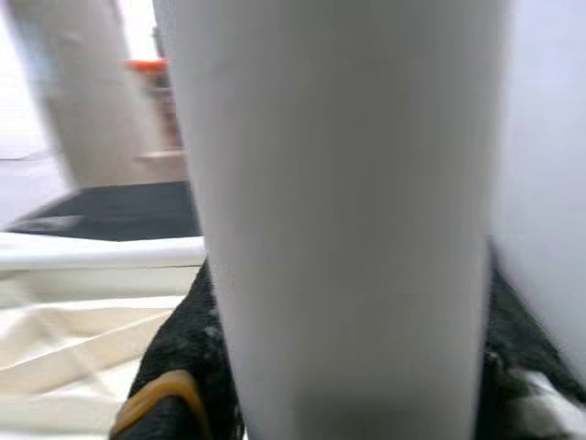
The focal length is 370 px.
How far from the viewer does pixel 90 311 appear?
1.265 feet

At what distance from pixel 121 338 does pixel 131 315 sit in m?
0.03

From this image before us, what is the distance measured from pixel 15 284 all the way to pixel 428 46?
483mm

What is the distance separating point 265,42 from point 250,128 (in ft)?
0.04

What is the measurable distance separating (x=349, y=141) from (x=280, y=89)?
0.039 ft

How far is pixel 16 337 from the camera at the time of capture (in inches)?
14.95

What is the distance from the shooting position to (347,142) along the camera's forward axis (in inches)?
2.05

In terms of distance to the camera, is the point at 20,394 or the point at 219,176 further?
the point at 20,394

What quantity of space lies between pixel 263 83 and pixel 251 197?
17 mm

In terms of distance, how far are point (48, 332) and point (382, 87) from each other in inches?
17.70

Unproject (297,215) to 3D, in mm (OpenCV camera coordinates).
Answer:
(0, 0, 56)

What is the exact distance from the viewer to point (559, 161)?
13.35 inches

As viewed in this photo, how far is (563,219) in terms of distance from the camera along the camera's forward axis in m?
0.34

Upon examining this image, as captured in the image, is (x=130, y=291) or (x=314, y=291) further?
(x=130, y=291)

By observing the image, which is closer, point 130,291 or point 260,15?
point 260,15

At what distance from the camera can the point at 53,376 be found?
0.33 metres

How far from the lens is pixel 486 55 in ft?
0.17

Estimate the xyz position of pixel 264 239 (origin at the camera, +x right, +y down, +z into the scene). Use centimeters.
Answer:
(-0.5, 0.3, 5.9)

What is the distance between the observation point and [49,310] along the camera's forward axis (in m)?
0.39

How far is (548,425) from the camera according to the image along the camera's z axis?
0.06 meters

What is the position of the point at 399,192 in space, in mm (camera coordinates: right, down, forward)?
(15, -4, 54)
